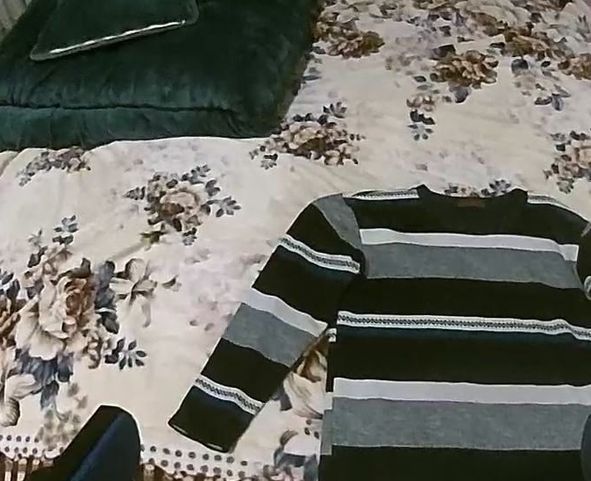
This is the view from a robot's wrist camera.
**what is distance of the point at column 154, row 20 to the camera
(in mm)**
approximately 1095 mm

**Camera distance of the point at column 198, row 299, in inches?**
approximately 34.2 in

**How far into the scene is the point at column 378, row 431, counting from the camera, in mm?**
approximately 700 mm

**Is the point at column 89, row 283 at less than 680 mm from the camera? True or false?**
false

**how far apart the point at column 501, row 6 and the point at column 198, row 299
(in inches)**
approximately 46.3 in

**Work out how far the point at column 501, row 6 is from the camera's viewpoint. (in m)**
approximately 1.364 m

